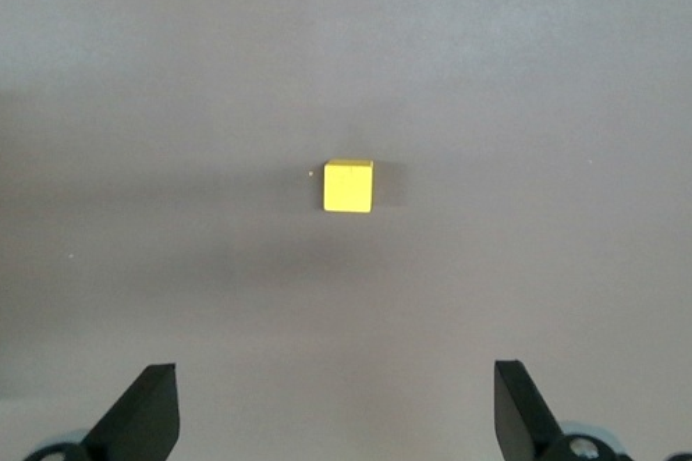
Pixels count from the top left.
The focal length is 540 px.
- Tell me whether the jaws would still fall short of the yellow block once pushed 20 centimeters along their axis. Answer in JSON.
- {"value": true}
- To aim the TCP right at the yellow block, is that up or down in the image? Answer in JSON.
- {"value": "up"}
